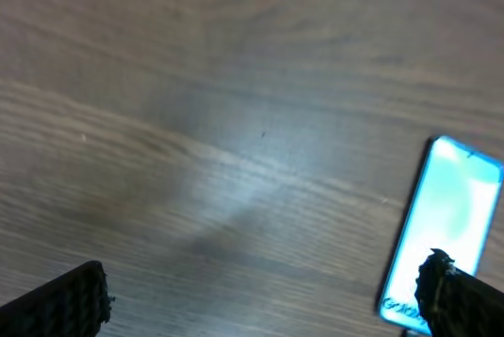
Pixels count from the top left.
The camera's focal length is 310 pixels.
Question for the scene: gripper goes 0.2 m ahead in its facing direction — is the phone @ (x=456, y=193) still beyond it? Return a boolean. False
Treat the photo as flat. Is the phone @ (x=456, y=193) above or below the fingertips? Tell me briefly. In the photo, the phone @ (x=456, y=193) is above the fingertips.
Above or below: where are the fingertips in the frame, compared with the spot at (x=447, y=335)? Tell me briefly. In the frame, the fingertips are above the spot at (x=447, y=335).
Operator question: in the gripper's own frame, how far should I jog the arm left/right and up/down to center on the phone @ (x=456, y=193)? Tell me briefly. Shift 17.1 cm to the right and 5.7 cm down.
